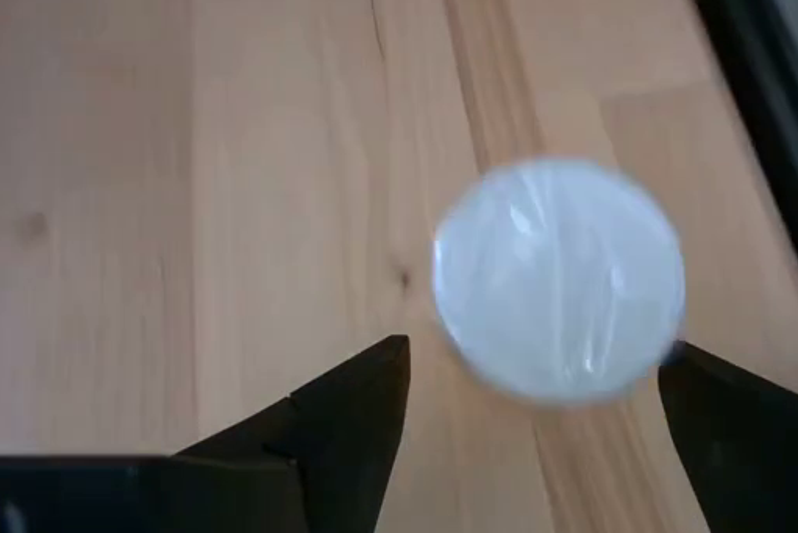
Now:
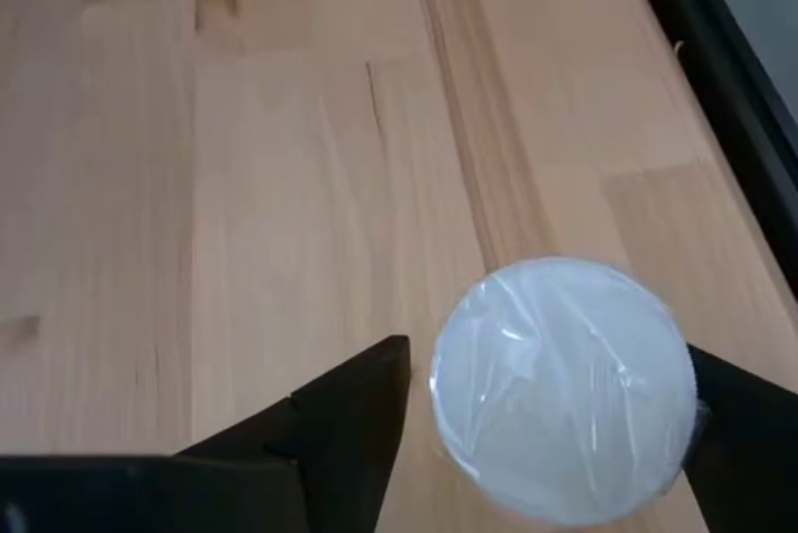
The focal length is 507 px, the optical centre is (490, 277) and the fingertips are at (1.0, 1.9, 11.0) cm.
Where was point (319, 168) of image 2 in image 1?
[318, 88]
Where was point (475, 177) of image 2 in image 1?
[474, 101]
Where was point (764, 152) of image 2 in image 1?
[769, 85]
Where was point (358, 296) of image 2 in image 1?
[355, 216]
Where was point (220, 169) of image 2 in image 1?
[218, 84]
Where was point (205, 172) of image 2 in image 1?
[202, 86]
